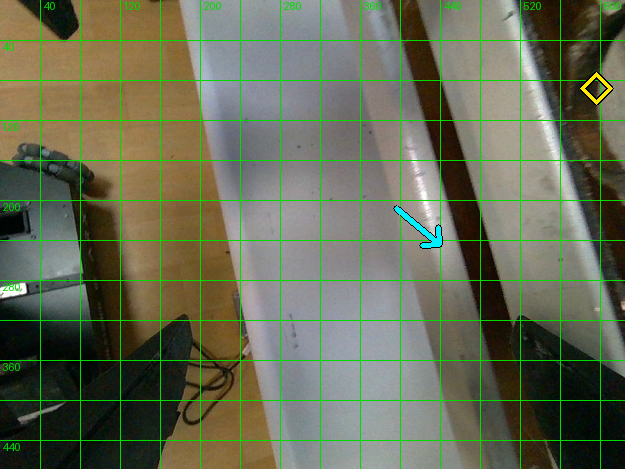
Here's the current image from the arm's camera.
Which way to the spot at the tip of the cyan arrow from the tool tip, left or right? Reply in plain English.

For the spot at the tip of the cyan arrow, it's right.

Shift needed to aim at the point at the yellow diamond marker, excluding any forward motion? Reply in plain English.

That's 5.6 centimeters to the right and 5.6 centimeters up.

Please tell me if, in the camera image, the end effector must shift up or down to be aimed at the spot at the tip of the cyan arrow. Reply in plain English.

Head up to aim at the spot at the tip of the cyan arrow.

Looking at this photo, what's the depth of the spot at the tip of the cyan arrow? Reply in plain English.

About 11.6 centimeters from the camera.

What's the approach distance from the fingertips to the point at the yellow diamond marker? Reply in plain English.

Around 1.7 centimeters to go.

